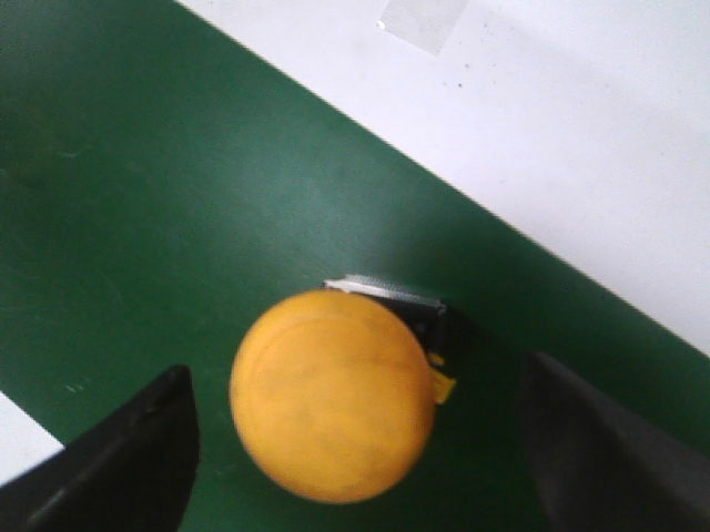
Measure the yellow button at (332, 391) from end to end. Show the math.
Real span ≈ 4.1 cm
Edges: (332, 290), (332, 502)
Apparent span = 502 - 290 = 212 px
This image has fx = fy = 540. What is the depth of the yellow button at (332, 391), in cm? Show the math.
Depth = focal length * real span / apparent span = 540 * 4.1 / 212 = 10.4 cm
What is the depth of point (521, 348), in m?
0.16
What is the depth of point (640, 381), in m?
0.15
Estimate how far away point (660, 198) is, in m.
0.22
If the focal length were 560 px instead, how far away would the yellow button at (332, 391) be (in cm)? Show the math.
Depth = focal length * real span / apparent span = 560 * 4.1 / 212 = 10.8 cm
